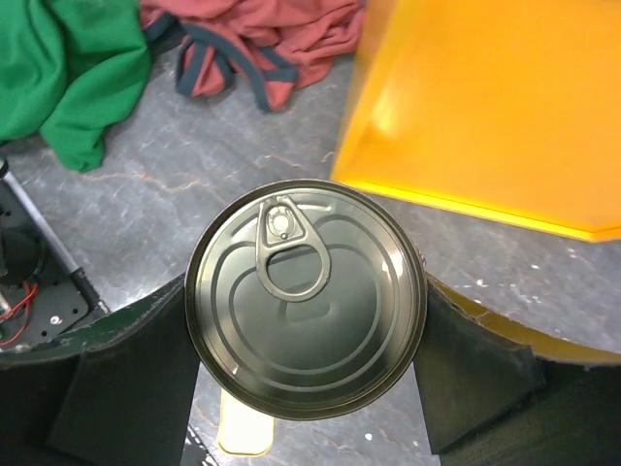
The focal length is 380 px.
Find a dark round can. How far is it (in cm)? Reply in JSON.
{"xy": [306, 296], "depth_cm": 11.5}
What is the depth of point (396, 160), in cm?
37.0
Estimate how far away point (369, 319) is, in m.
0.115
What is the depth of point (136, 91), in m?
0.464
